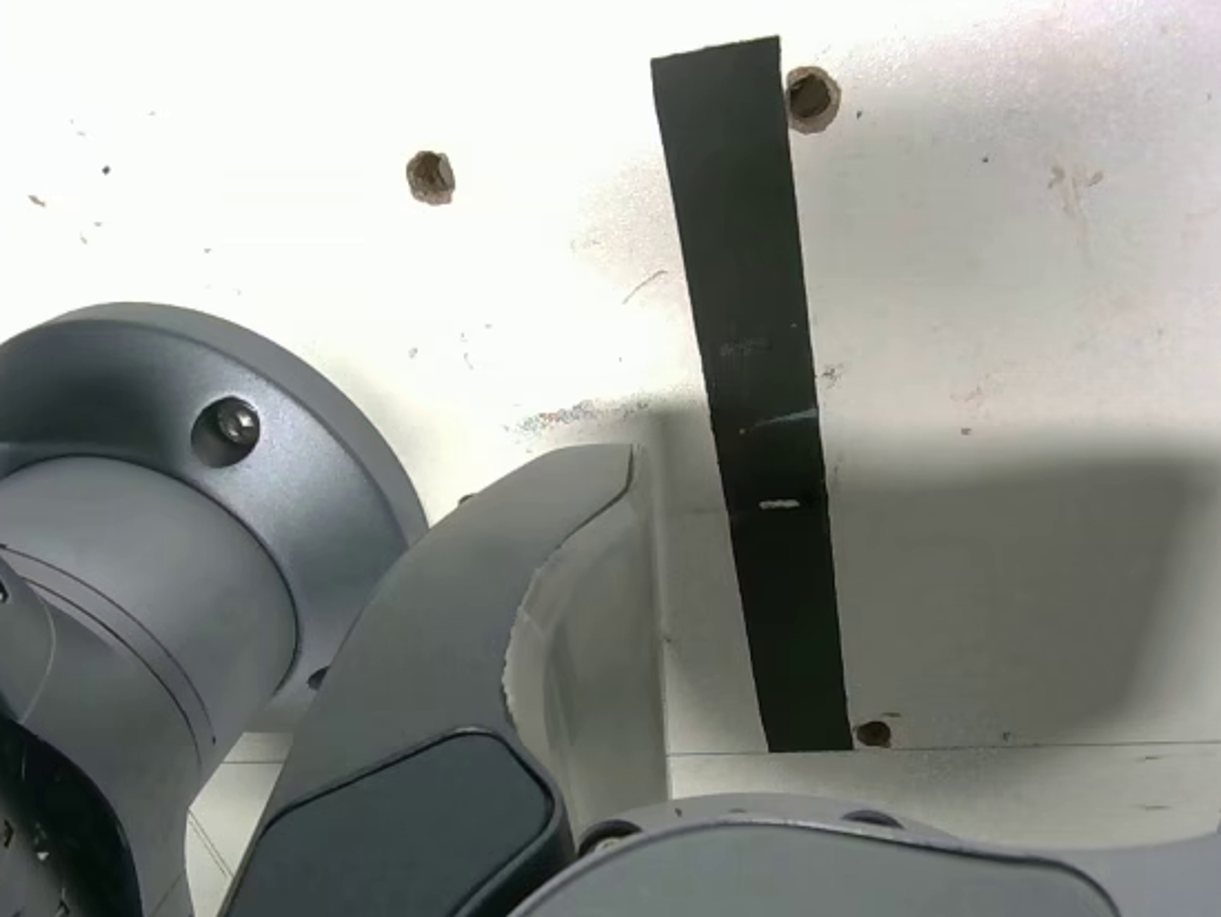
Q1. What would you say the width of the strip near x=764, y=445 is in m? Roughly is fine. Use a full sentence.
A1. The width of the strip near x=764, y=445 is 0.02 meters.

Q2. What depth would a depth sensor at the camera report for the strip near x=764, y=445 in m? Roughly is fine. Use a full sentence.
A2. Relative to the camera, the strip near x=764, y=445 sits at a depth of 0.17 meters.

